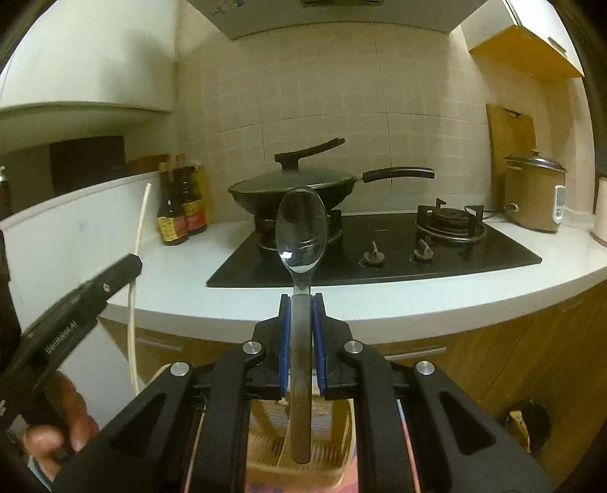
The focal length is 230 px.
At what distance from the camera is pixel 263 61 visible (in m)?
0.660

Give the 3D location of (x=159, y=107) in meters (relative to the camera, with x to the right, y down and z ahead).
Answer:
(-0.546, -0.533, 0.647)

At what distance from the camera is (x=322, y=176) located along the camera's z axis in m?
0.489

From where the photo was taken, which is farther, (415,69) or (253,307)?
(415,69)

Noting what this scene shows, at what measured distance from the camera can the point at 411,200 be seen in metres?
0.801

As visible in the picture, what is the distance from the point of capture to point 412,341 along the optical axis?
0.312 meters

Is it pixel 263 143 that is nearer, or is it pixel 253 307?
pixel 253 307

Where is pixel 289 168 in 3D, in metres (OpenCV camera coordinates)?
(-0.032, -0.192, 0.551)

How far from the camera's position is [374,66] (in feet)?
2.057

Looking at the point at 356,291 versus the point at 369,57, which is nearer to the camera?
the point at 356,291

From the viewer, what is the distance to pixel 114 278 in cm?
12.0

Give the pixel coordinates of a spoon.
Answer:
(301, 231)

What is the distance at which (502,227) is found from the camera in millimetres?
532

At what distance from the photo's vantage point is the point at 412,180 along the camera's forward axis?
2.540 feet

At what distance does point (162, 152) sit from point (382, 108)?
890 mm

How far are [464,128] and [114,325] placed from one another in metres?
1.298

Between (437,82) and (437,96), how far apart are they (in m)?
0.063

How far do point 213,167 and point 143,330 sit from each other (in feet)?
2.192
